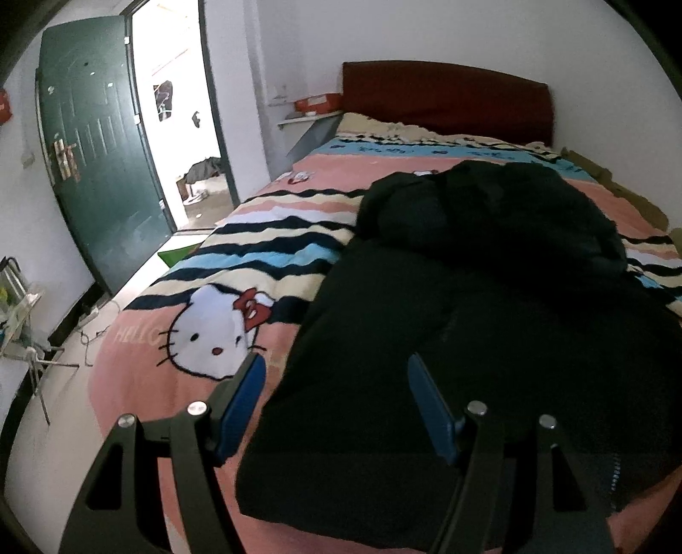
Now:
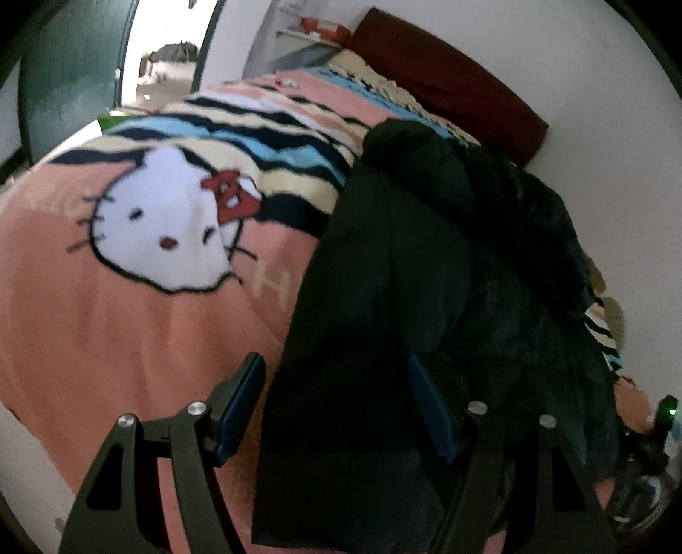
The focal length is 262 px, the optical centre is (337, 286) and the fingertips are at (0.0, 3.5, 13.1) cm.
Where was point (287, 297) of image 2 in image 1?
[284, 370]
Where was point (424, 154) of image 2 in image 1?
[389, 209]
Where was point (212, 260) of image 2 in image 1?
[241, 356]
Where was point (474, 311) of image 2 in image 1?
[428, 341]
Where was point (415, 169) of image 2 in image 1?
[383, 226]
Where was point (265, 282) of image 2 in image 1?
[271, 364]
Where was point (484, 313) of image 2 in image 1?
[439, 341]
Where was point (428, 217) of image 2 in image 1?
[400, 269]
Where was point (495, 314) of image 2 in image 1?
[450, 340]
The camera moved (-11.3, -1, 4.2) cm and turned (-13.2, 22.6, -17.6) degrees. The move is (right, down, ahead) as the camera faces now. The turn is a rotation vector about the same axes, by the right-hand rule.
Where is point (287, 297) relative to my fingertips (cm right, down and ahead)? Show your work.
Same point in image 1: (284, 370)
Lens distortion: small
With the camera's turn undone = (284, 370) rotated by (13.2, -22.6, 17.6) degrees = (148, 277)
Shift in x = 148 - 287 = -139 px
Pixels from centre = 148 - 337 = -189 px
Depth = (focal length * move right - pixels from centre * move ahead) / shift = (262 * (-11.3) - (-189) * 4.2) / (-139) = (-2960.6 - (-793.8)) / (-139) = -2166.8 / (-139) = 15.6 cm
Right of the camera = (x - centre x) * depth / focal length = (287 - 337) * 15.6 / 262 = -3.0 cm
Down from the camera = (y - centre y) * depth / focal length = (297 - 286) * 15.6 / 262 = 0.7 cm
Offset = (right, down, depth) - fingertips = (-3.0, 0.7, 15.6) - (0.0, 3.5, 13.1) = (-3.0, -2.8, 2.5) cm
Is that point where the fingertips would close? no
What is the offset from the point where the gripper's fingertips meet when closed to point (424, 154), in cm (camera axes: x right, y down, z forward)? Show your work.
Same point in image 1: (389, 209)
Lens distortion: too large to triangulate
Depth by eye ≈ 26.8 cm
Right of the camera ≈ 10.2 cm
Down from the camera ≈ -15.5 cm
Offset = (right, down, depth) - fingertips = (10.2, -15.5, 26.8) - (0.0, 3.5, 13.1) = (10.2, -19.0, 13.7) cm
Is that point where the fingertips would close? no
